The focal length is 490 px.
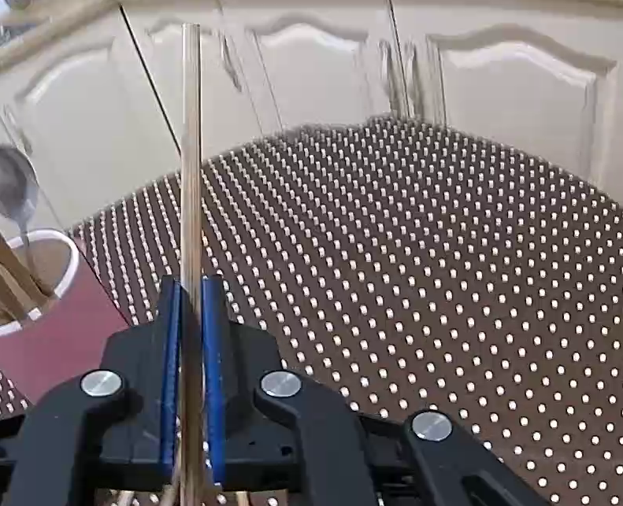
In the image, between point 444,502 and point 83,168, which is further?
point 83,168

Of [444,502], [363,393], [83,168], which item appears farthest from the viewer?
[83,168]

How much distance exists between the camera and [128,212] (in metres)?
0.431

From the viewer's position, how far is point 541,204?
1.091 feet

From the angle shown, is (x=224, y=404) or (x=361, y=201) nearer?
(x=224, y=404)

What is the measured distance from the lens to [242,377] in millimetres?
91

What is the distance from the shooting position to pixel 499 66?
0.617 metres

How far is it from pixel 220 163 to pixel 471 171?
234mm

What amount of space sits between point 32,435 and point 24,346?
0.166m

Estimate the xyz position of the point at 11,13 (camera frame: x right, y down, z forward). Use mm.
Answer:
(-975, -786, 1251)

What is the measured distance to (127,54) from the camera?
3.694 feet

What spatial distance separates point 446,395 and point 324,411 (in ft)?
0.629

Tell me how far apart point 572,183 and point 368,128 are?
201 mm

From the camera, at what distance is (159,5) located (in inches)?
38.22

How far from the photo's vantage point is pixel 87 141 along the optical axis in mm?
1129

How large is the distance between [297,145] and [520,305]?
0.262 m

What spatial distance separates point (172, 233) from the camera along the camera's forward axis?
1.300 ft

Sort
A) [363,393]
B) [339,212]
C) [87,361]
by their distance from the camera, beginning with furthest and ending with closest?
1. [339,212]
2. [363,393]
3. [87,361]

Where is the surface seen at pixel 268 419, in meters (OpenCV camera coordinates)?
(-0.006, 0.029, 0.083)

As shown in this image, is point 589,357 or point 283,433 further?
point 589,357

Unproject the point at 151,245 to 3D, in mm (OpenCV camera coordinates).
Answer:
(-131, -5, 389)

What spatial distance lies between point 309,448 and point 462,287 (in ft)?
0.808

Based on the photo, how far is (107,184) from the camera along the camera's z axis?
1.226m
